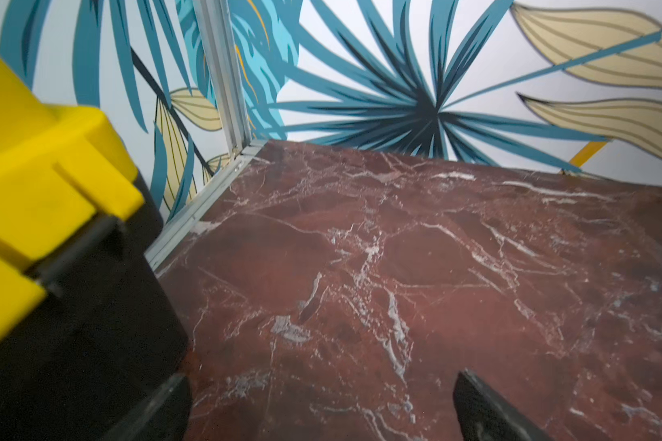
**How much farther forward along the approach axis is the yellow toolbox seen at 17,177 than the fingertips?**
Around 1.3 cm.

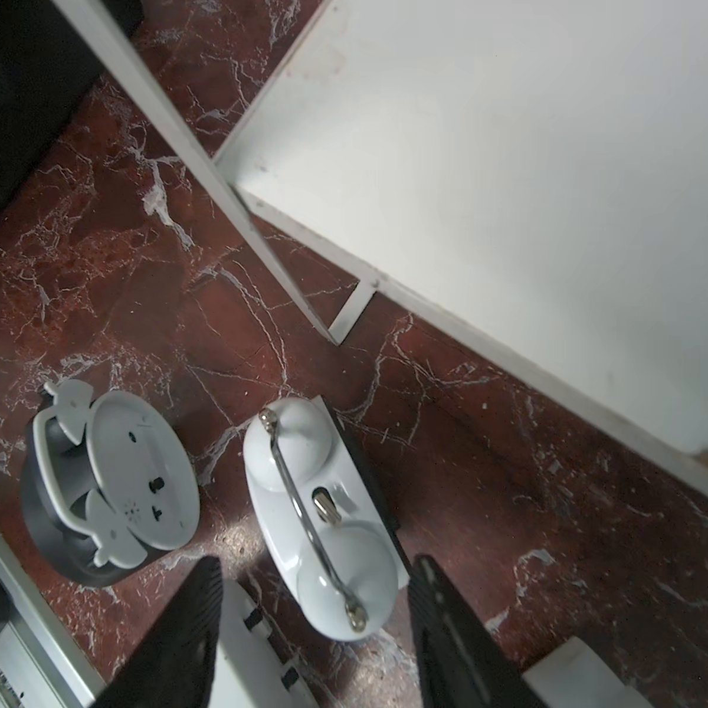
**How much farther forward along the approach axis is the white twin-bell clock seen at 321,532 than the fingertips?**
Around 3.8 cm.

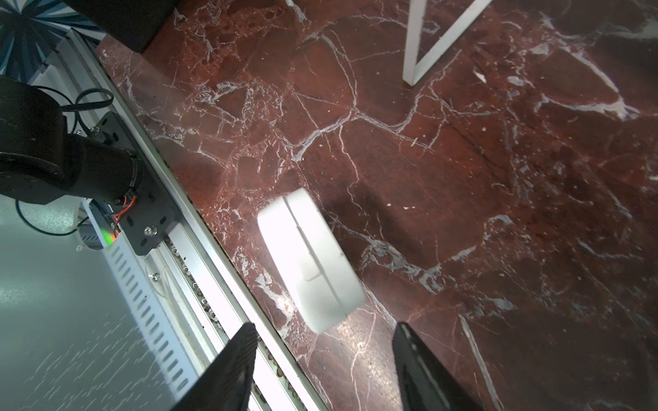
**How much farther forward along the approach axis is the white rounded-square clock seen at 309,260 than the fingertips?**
Around 4.5 cm.

